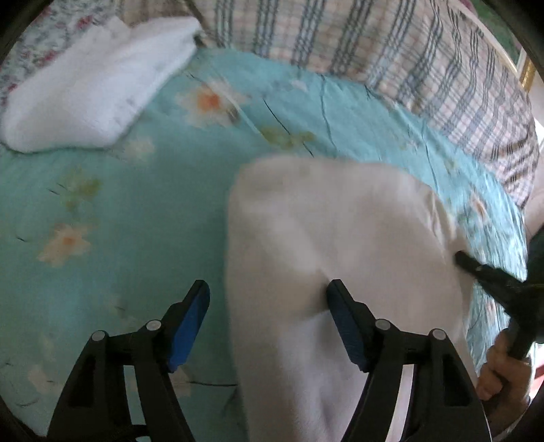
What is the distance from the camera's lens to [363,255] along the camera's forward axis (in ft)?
0.41

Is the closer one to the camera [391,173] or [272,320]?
[272,320]

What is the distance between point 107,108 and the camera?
15.5cm

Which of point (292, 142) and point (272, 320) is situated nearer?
point (272, 320)

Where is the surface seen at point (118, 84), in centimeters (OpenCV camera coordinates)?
(-17.9, -17.2, 15.8)

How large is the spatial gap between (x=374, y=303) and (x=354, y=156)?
0.662 ft

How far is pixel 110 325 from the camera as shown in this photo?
0.341 feet

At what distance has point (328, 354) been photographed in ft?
0.29

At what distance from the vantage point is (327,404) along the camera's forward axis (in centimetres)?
7.5

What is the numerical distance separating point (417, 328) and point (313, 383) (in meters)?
0.10

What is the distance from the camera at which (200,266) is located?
14.4 cm

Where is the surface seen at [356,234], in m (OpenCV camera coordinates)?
(0.057, 0.004, 0.128)

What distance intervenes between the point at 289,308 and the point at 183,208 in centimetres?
11.8

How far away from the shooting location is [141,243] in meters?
0.14

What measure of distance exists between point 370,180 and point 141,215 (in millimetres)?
182

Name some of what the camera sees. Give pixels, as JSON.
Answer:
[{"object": "plaid quilt", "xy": [391, 51]}]

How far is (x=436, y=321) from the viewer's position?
0.383 ft

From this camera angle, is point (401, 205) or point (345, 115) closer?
point (401, 205)
